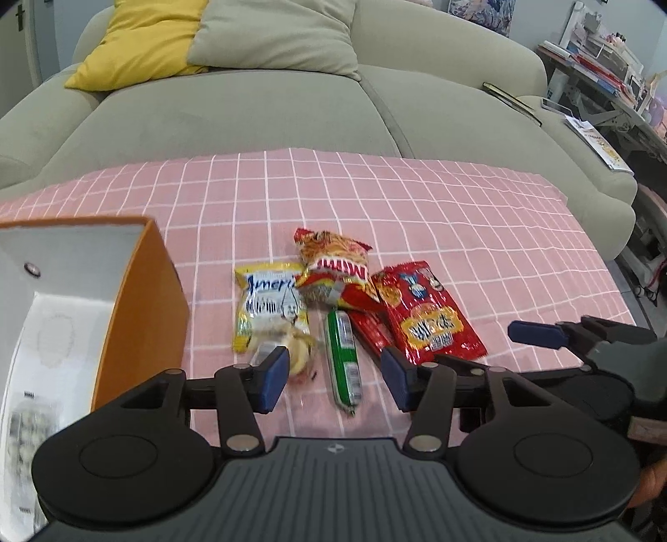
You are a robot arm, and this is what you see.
[request] What's the camera depth reading for point <176, 381>? A rough figure will do.
[reply] 84 mm
[request] Based on this photo, what's the distance between point <170, 349> and point <176, 381>? A rough figure will do.
[reply] 142 mm
[request] Depth to point <468, 315>, please. A rough figure will do.
[reply] 304 mm
